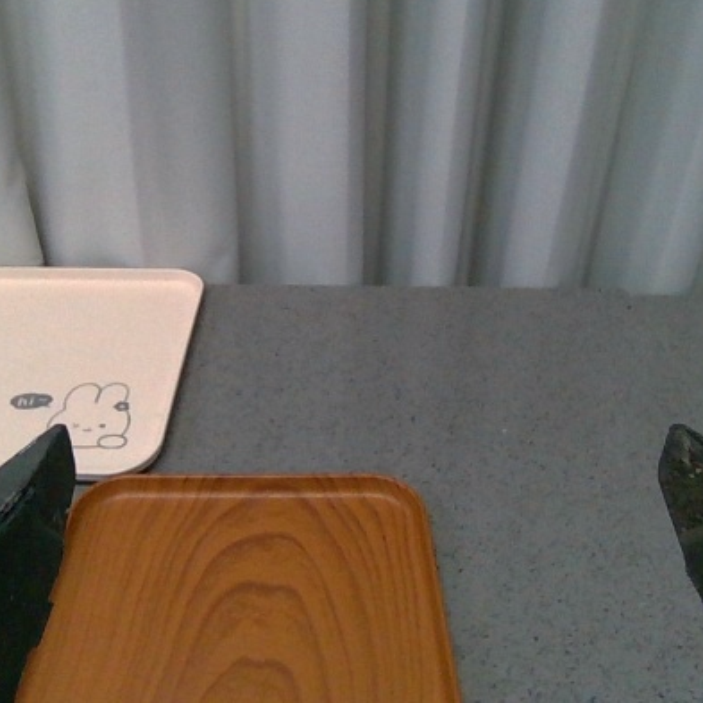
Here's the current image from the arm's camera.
the orange tray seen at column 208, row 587 offset left or right of the fingertips (cm): 6 left
